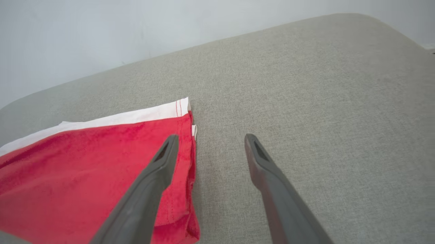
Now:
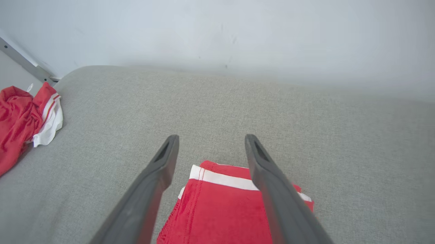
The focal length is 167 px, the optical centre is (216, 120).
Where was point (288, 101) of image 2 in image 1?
[183, 54]
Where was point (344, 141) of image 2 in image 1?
[227, 60]
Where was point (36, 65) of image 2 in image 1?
out of view
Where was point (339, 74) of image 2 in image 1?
[239, 33]
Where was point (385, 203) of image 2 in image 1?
[265, 83]
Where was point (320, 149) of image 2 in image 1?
[208, 71]
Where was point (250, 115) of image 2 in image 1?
[150, 71]
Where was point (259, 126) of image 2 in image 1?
[156, 76]
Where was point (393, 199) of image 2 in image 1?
[271, 79]
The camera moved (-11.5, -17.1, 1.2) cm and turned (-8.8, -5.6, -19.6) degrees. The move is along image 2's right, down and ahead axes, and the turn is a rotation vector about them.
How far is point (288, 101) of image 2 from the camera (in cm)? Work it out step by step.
In image 1: (183, 54)
Lens distortion: small
Without the rotation = (183, 54) rotated by (8.8, 5.6, 19.6) degrees = (228, 18)
Shift in y = 18 − 101 = -83 px
Pixels from centre = 18 − 120 = -102 px
Depth = (focal length × move down − pixels from centre × move ahead) / shift = (167 × (-17.1) − (-102) × 1.2) / (-83) = (-2855.7 − (-122.4)) / (-83) = -2733.3 / (-83) = 32.9 cm
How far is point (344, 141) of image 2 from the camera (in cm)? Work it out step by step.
In image 1: (227, 60)
Lens distortion: small
Without the rotation = (227, 60) rotated by (8.8, 5.6, 19.6) degrees = (271, 39)
Shift in y = 39 − 141 = -102 px
Pixels from centre = 39 − 120 = -81 px
Depth = (focal length × move down − pixels from centre × move ahead) / shift = (167 × (-17.1) − (-81) × 1.2) / (-102) = (-2855.7 − (-97.2)) / (-102) = -2758.5 / (-102) = 27.0 cm
